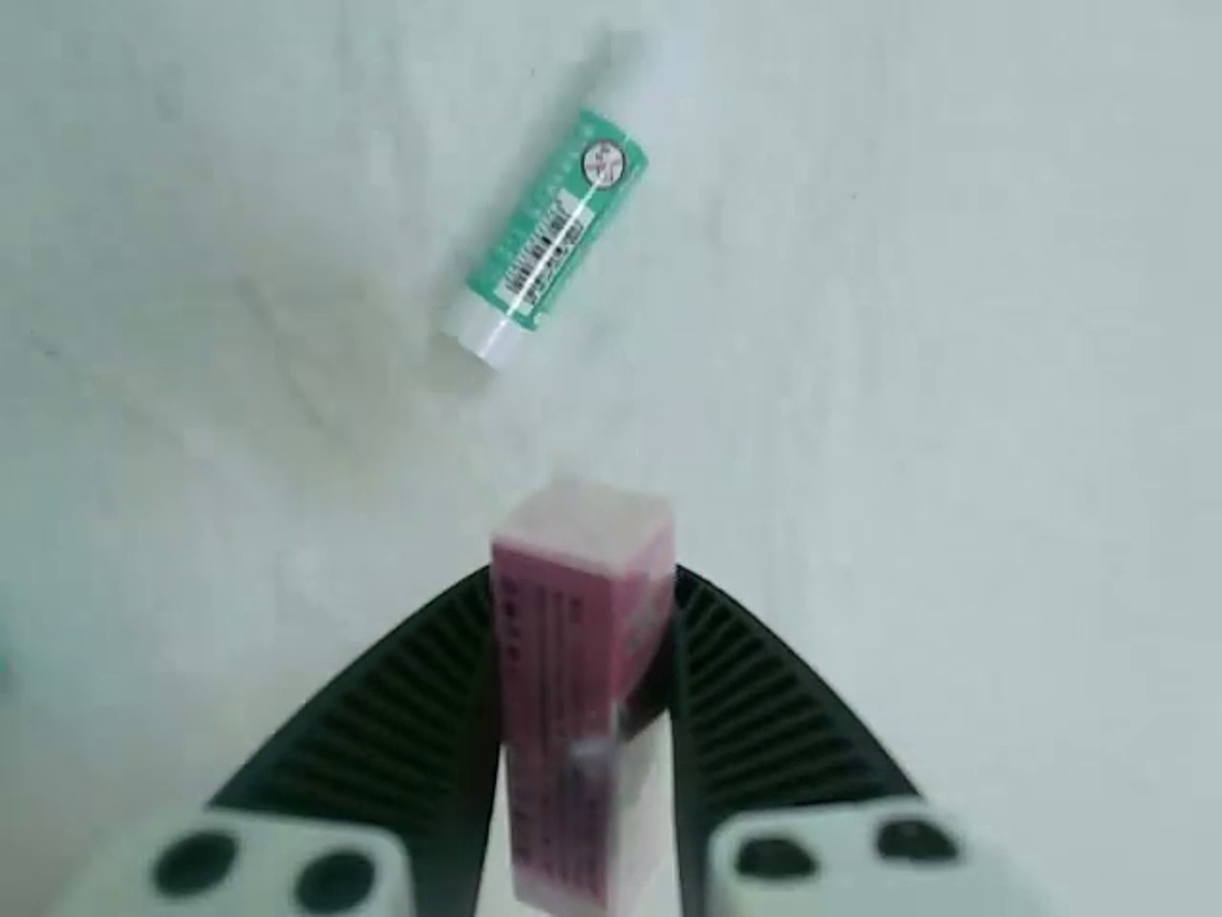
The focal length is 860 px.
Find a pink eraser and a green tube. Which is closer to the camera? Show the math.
Pink eraser: at (581, 765), depth ≈ 11.5 cm
Green tube: at (545, 228), depth ≈ 20.3 cm
Compare the depths: 11.5 < 20.3
Closer: pink eraser
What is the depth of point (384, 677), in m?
0.104
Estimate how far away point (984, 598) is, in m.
0.220
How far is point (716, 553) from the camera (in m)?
0.219
